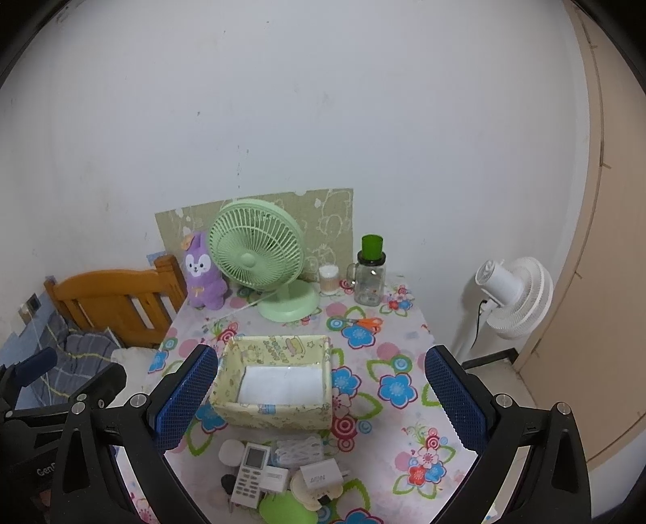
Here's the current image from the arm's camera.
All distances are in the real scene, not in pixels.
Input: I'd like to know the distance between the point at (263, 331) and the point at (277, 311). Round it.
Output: 0.07 meters.
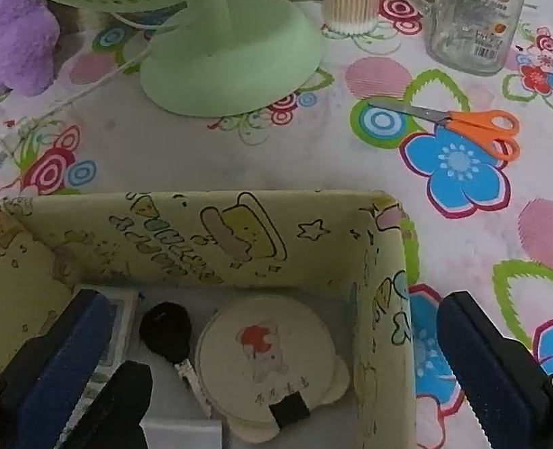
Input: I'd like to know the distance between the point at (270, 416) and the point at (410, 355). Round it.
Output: 0.10 meters.
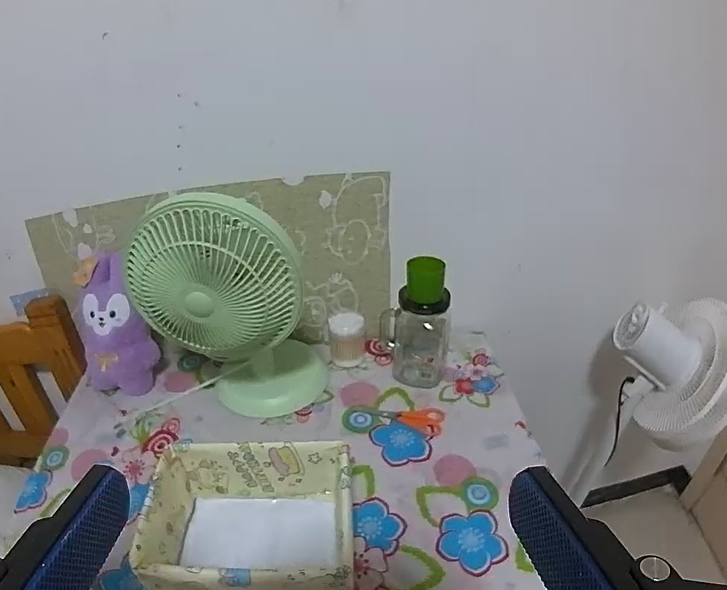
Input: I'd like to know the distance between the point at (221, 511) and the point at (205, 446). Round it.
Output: 0.09 meters.
